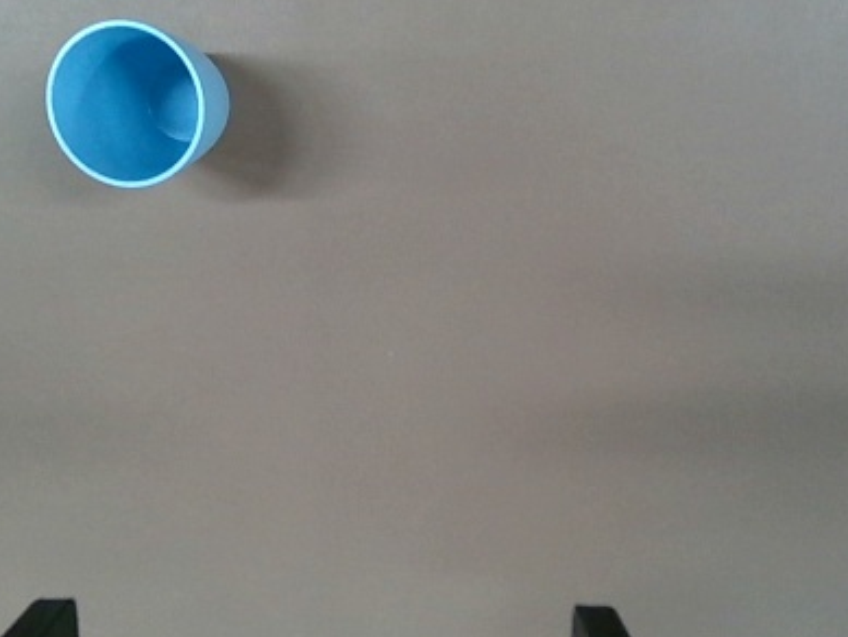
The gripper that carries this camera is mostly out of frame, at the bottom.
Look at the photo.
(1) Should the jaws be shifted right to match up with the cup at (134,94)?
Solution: no
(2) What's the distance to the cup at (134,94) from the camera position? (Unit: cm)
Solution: about 49.1 centimeters
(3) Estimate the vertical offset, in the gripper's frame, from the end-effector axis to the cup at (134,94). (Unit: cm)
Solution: up: 14.9 centimeters
